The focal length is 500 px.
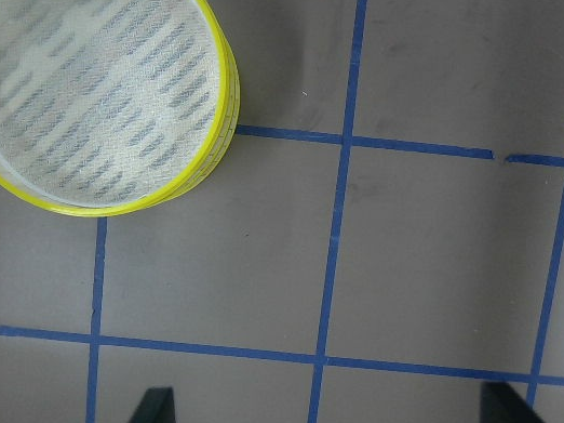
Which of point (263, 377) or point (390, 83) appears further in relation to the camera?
point (263, 377)

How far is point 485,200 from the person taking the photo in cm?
51.5

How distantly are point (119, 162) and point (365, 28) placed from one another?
0.885 ft

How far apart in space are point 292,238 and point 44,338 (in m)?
0.29

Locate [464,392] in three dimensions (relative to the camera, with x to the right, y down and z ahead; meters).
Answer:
(0.199, 0.197, 0.544)

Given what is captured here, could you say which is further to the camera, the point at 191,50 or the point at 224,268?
the point at 224,268

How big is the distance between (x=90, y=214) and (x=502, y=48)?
0.42 meters

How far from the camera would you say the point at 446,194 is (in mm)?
514

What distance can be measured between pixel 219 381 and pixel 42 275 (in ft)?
0.72

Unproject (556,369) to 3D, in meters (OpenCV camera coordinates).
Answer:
(0.300, 0.172, 0.540)

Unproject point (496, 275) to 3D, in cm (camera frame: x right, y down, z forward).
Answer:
(22.7, 6.8, 52.6)

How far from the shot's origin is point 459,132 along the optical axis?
1.657ft

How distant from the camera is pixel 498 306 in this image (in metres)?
0.53

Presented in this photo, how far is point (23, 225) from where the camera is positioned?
1.717ft

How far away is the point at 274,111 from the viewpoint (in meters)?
0.50

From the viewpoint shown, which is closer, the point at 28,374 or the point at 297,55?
the point at 297,55

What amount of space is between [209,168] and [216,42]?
0.11 m

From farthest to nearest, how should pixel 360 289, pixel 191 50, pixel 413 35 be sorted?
pixel 360 289 → pixel 413 35 → pixel 191 50

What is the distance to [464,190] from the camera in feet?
1.69

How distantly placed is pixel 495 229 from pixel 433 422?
22.2cm

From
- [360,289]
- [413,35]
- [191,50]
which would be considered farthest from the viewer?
[360,289]

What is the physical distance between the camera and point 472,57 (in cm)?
49.5

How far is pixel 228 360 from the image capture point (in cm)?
54.1
